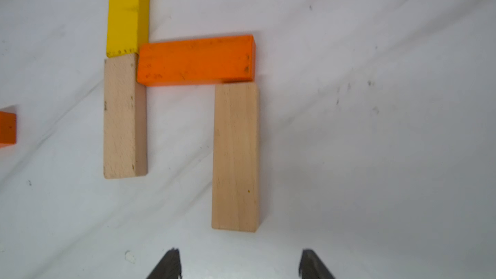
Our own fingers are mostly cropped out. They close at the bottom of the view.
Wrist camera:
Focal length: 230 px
Still short of the beige side block @ (235,157) after the jaws advance 1 inch straight ahead? Return a boolean. true
